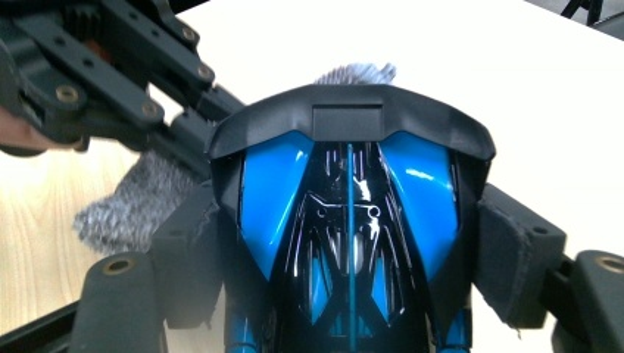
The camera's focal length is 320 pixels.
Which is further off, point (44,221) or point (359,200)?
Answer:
point (44,221)
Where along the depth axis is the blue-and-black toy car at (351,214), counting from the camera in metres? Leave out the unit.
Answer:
0.073
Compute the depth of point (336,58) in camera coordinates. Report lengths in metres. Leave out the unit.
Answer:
0.341
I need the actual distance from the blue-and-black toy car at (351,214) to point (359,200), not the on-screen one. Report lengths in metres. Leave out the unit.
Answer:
0.004
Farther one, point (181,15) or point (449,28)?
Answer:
point (181,15)
